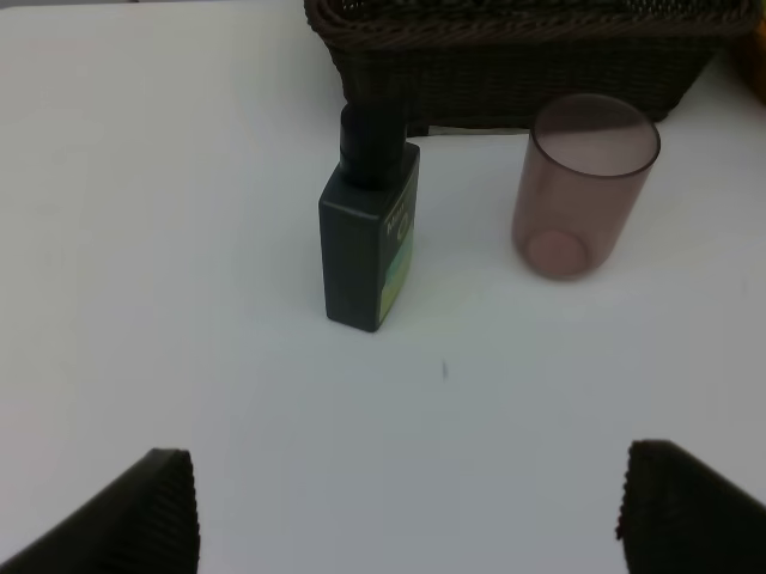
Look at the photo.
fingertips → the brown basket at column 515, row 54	39.2 centimeters
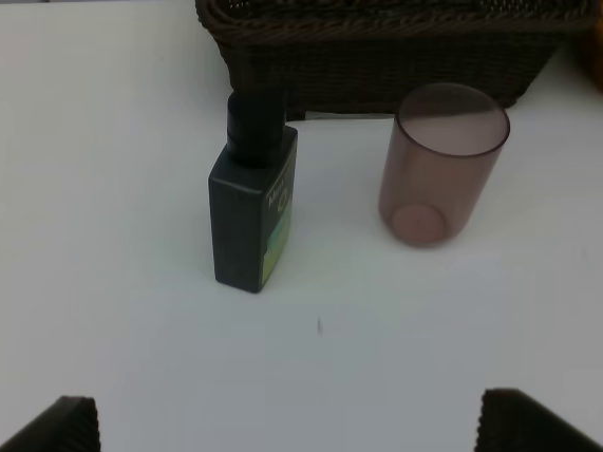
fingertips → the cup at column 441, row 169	28.7 centimeters
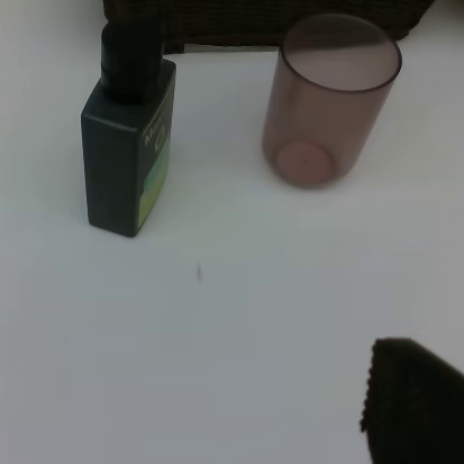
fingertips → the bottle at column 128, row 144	23.1 centimeters
